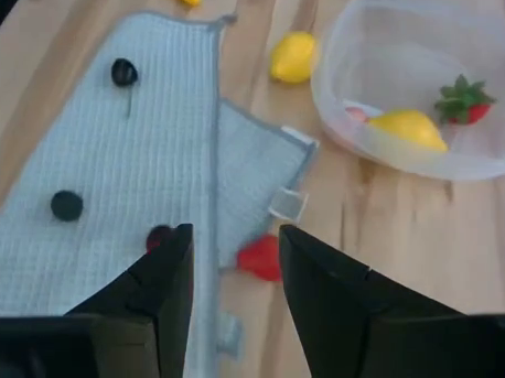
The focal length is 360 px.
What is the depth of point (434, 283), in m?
0.258
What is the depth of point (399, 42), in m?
0.347
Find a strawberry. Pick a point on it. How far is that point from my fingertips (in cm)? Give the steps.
Where the fingertips would meet: pixel (246, 239), depth ≈ 10.9 cm
Strawberry: pixel (463, 98), depth ≈ 28.6 cm
Ahead = object depth − fingertip depth = 28.6 − 10.9 = 17.7 cm
Right of the fingertips ≈ 19.2 cm
Down from the fingertips ≈ -8.3 cm
Total distance = √(ahead² + right² + down²) = √(17.7² + 19.2² + (-8.3)²) = 27.4 cm
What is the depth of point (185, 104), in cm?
31.9
